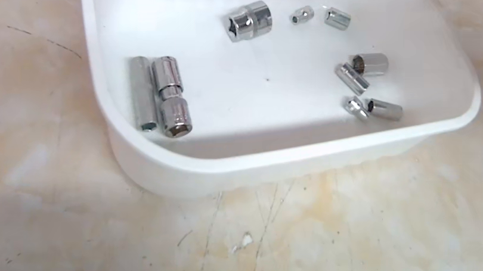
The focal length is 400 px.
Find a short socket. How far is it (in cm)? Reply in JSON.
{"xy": [250, 19], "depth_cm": 29.4}
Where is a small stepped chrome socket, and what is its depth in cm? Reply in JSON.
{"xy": [337, 19], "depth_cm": 34.8}
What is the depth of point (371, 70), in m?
0.323
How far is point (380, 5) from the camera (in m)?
0.340
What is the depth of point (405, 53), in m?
0.324
